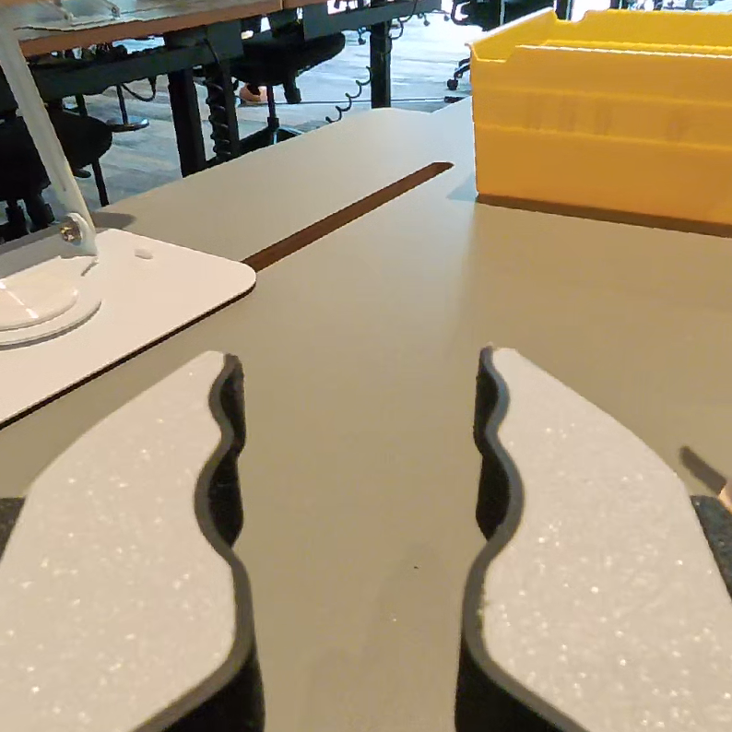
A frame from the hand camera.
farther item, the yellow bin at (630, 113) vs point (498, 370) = the yellow bin at (630, 113)
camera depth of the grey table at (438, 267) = 454 mm
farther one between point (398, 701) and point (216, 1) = point (216, 1)
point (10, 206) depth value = 2249 mm
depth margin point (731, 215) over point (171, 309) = 92 mm
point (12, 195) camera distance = 2098 mm
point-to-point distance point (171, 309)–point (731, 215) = 363 mm
